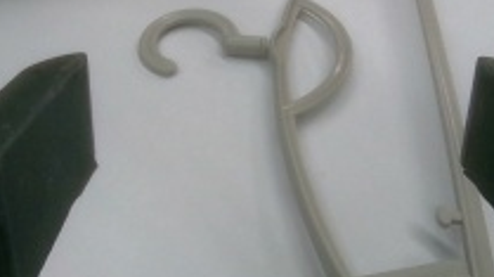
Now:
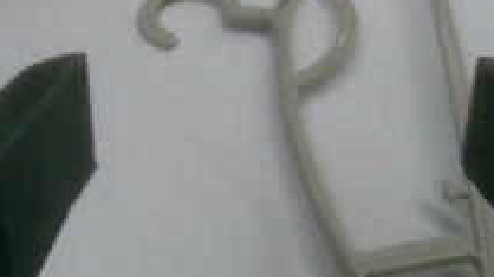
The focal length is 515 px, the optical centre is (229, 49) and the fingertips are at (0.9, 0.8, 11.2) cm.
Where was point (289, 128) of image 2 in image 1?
[288, 156]
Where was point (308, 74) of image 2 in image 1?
[305, 102]
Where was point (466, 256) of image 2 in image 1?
out of view
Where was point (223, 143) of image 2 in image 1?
[223, 170]
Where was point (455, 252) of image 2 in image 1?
out of view
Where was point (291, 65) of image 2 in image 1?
[289, 93]
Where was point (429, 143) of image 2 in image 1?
[422, 170]
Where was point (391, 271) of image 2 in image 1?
out of view
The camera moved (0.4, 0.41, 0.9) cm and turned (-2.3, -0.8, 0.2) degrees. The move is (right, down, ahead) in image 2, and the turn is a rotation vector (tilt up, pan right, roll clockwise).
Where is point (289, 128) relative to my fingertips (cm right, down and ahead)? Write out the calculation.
Match in image 1: (288, 156)
Lens distortion: small
With the camera's turn undone = (288, 156) rotated by (2.3, 0.8, -0.2) degrees = (295, 135)
Disparity in y = 135 - 128 = 7 px, too small to triangulate
Estimated depth ≈ 25.0 cm
Right of the camera = (x - centre x) × depth / focal length = (289 - 229) × 25.0 / 515 = 2.9 cm
Down from the camera = (y - centre y) × depth / focal length = (128 - 49) × 25.0 / 515 = 3.8 cm
Offset = (right, down, depth) - fingertips = (2.9, 3.8, 25.0) - (0.9, 0.8, 11.2) = (2.0, 3.0, 13.8) cm
If I closed now, would that point be between the fingertips? no
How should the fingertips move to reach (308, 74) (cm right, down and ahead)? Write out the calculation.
Match in image 1: (305, 102)
Lens distortion: small
With the camera's turn undone = (305, 102) rotated by (2.3, 0.8, -0.2) degrees = (312, 81)
Disparity in y = 81 - 74 = 7 px, too small to triangulate
Estimated depth ≈ 27.6 cm
Right of the camera = (x - centre x) × depth / focal length = (308 - 229) × 27.6 / 515 = 4.2 cm
Down from the camera = (y - centre y) × depth / focal length = (74 - 49) × 27.6 / 515 = 1.3 cm
Offset = (right, down, depth) - fingertips = (4.2, 1.3, 27.6) - (0.9, 0.8, 11.2) = (3.3, 0.5, 16.4) cm
If I closed now, would that point be between the fingertips? no
